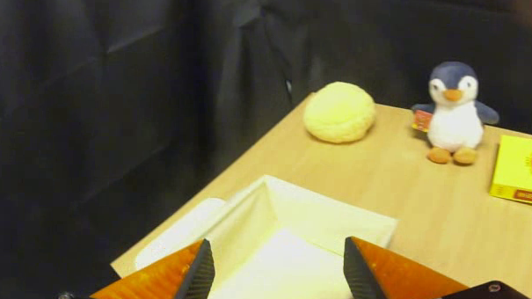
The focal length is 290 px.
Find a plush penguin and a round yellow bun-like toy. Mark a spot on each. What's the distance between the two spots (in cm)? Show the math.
Plush penguin: pixel (461, 113), depth ≈ 50.5 cm
Round yellow bun-like toy: pixel (339, 113), depth ≈ 64.1 cm
Gap in the image plane ≈ 23.6 cm
Depth gap = 64.1 - 50.5 = 13.6 cm
Straight-line distance = √(gap in the image plane² + depth gap²) = √(23.6² + 13.6²) = 27.2 cm
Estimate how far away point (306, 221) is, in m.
0.416
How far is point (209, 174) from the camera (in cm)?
116.5
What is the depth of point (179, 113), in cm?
100.7
